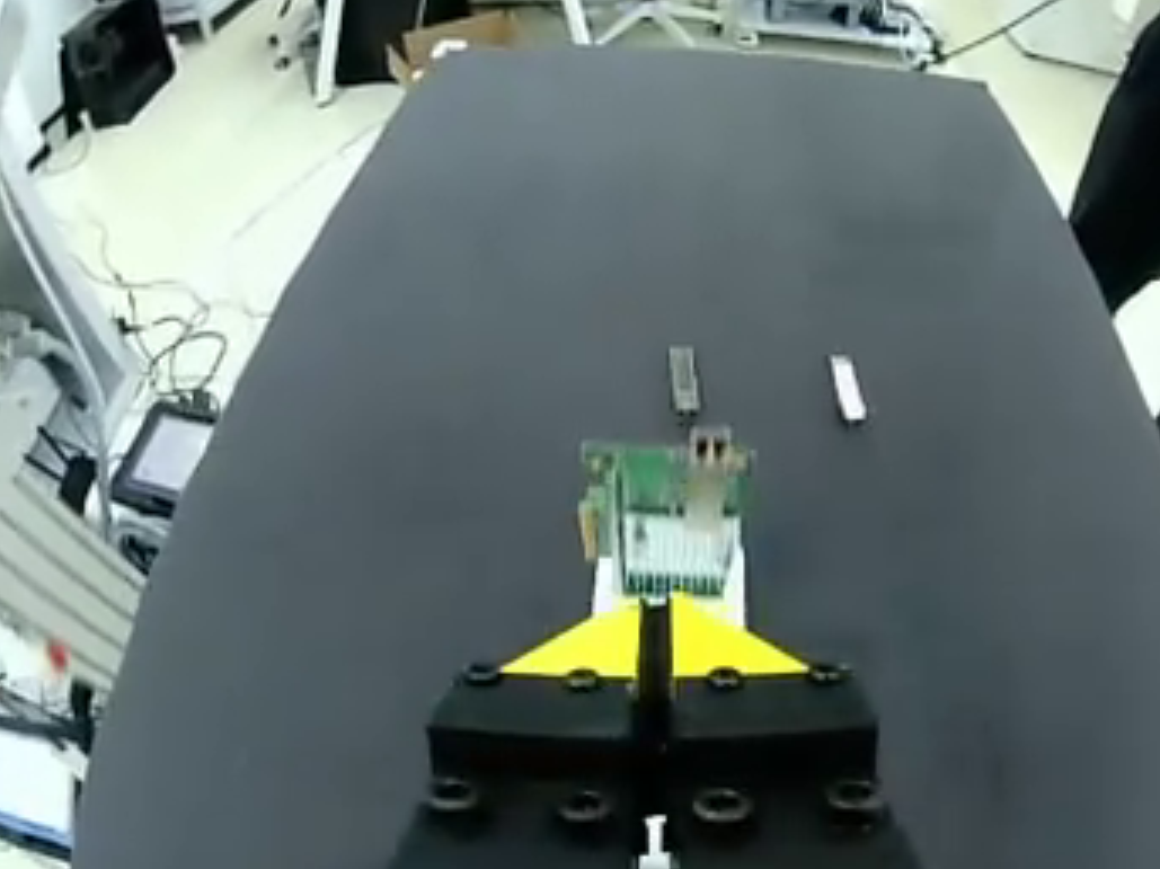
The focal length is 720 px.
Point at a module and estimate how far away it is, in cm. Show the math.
Position in the image: (664, 505)
Opposite edges: (580, 512), (742, 512)
Size in the image = 742 - 580 = 162 px
True size: about 6.7 cm
Depth = focal length * true size / size in the image = 720 * 6.7 / 162 = 29.8 cm
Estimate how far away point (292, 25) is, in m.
2.498
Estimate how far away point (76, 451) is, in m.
1.077
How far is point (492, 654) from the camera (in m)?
0.340
